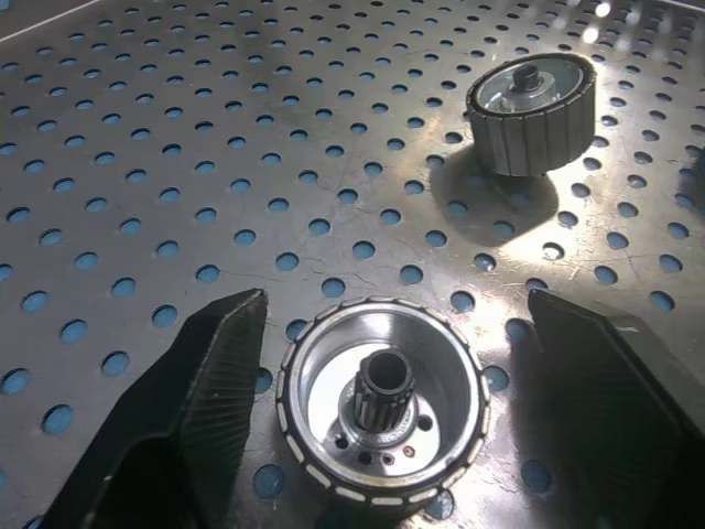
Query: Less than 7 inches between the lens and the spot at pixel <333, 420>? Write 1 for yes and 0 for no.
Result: 1
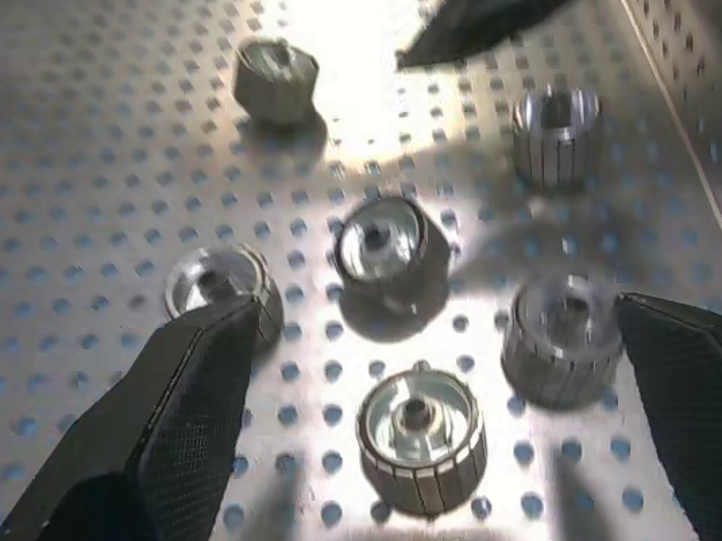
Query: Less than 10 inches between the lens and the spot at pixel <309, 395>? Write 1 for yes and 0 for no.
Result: 1
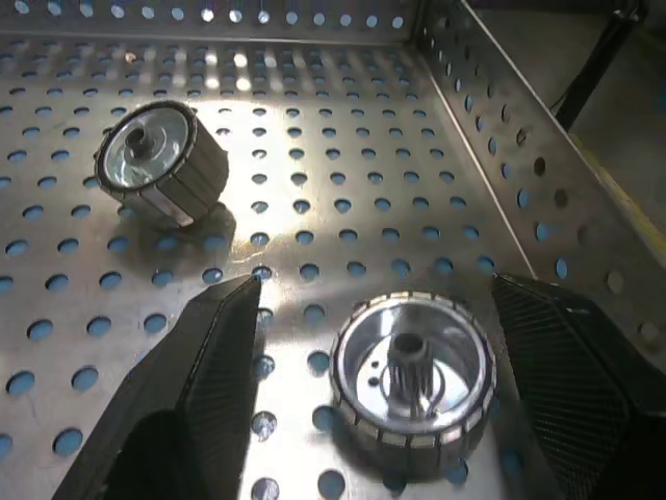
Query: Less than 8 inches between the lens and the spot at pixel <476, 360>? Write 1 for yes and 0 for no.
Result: 1
